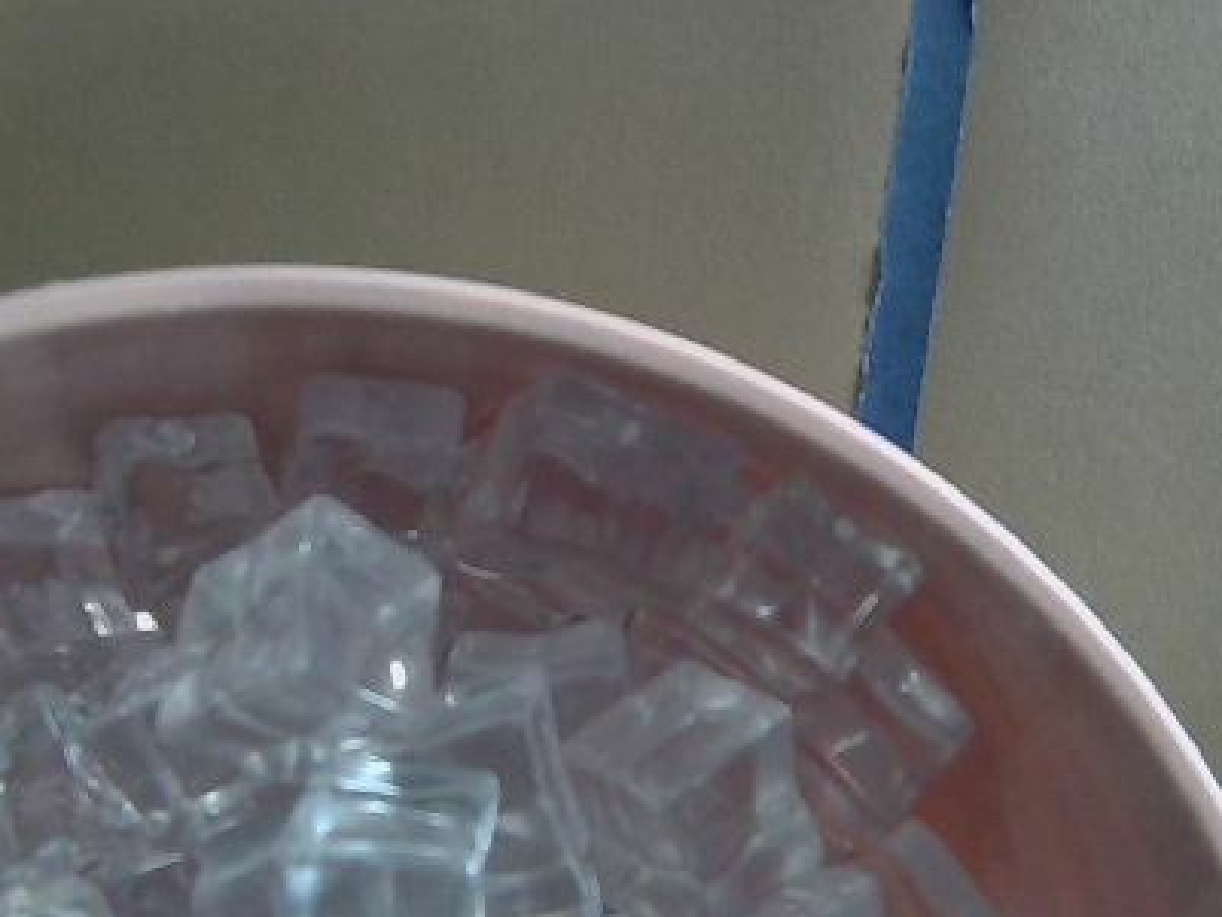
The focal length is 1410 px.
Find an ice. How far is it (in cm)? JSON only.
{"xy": [187, 492], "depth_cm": 17.4}
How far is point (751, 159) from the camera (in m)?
0.218
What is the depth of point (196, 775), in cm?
16.4
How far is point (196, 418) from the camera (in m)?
0.175
